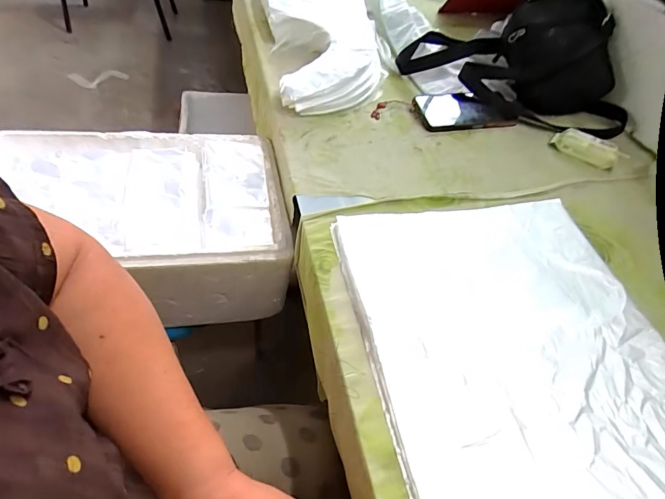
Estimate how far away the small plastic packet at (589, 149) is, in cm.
59.2
